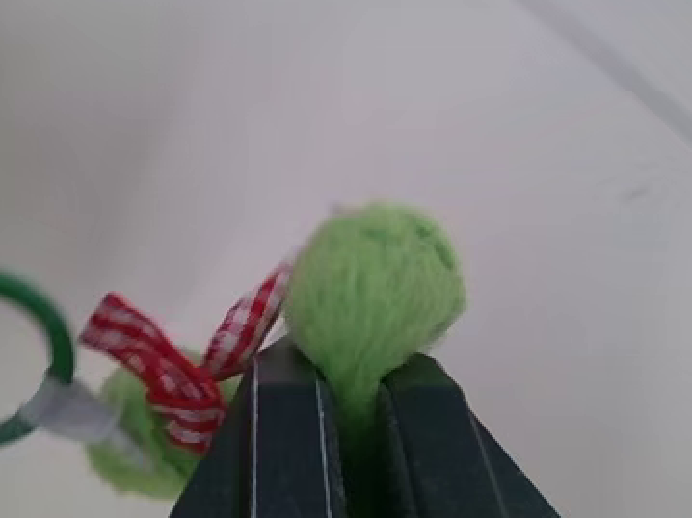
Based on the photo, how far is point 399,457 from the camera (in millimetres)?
70

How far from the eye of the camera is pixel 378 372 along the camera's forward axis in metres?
0.082

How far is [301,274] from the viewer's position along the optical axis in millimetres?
88

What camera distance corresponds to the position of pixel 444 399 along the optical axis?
77 mm

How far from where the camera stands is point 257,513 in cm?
6.2

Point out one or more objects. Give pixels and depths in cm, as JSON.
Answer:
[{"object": "green plush keychain", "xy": [372, 291], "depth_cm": 8.4}]

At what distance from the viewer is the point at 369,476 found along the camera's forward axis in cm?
7.9

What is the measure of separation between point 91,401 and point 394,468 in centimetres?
4.4

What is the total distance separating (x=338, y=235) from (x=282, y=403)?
2.3 cm

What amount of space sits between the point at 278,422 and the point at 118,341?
3.3 cm

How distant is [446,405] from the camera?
0.076m

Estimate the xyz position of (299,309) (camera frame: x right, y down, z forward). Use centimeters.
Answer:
(-0.5, 0.6, 8.5)

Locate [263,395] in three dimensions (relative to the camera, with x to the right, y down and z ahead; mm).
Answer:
(-8, 14, 74)

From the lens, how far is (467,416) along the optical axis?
7.5 centimetres

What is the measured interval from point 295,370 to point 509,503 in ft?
0.084
